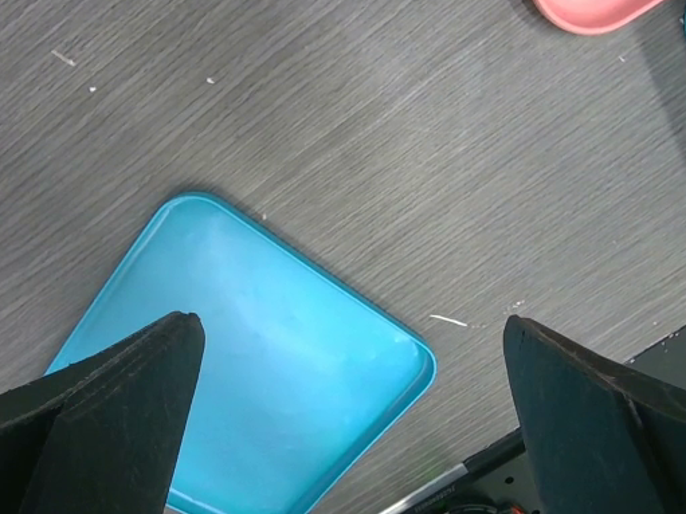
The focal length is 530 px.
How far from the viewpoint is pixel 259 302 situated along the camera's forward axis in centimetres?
30.0

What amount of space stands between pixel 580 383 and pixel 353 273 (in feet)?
0.675

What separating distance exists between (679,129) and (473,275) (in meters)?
0.138

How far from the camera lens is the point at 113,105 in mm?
258

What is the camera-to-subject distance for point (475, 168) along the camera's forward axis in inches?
11.06

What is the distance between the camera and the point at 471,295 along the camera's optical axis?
30.9 centimetres

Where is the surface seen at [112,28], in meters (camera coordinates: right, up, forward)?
(-0.106, 0.105, 0.246)

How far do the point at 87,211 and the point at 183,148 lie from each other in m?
0.061

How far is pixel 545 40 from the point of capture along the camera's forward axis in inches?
10.20

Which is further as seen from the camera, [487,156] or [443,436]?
[443,436]

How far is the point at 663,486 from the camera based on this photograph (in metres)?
0.070

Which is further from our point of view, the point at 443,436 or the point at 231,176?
the point at 443,436

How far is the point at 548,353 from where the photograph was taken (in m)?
0.113

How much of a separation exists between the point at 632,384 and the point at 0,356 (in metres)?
0.326

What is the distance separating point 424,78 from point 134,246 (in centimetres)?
17.1

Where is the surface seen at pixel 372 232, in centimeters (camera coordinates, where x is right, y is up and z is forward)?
(1.6, 1.3, 29.1)

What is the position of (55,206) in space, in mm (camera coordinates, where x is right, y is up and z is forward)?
(-147, 26, 274)

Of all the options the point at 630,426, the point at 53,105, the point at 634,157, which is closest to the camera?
the point at 630,426

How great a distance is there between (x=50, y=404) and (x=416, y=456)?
0.306 m

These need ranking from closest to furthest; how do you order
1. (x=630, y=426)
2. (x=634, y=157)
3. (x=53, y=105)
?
(x=630, y=426) → (x=53, y=105) → (x=634, y=157)

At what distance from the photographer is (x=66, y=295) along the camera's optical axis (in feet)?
0.958

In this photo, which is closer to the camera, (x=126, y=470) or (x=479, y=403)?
(x=126, y=470)

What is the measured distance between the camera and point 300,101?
0.862 ft
